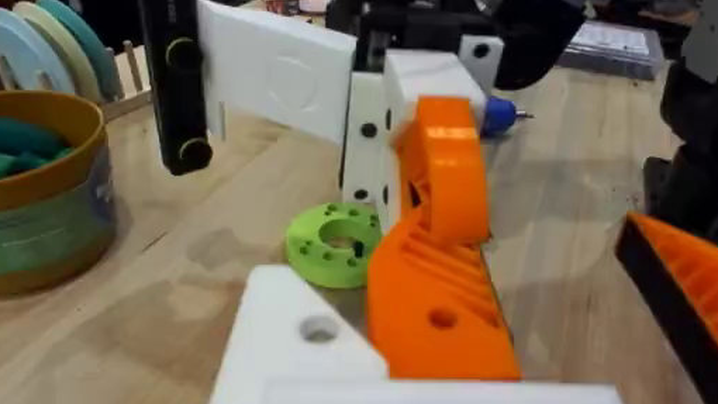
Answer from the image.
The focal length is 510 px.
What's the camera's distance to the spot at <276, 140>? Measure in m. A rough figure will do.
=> 0.57
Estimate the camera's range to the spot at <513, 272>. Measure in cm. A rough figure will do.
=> 41
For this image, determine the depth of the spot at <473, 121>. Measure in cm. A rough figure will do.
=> 19
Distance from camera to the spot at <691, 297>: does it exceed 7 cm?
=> Yes
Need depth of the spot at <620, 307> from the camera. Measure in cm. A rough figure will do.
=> 38
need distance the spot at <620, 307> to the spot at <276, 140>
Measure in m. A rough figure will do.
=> 0.37
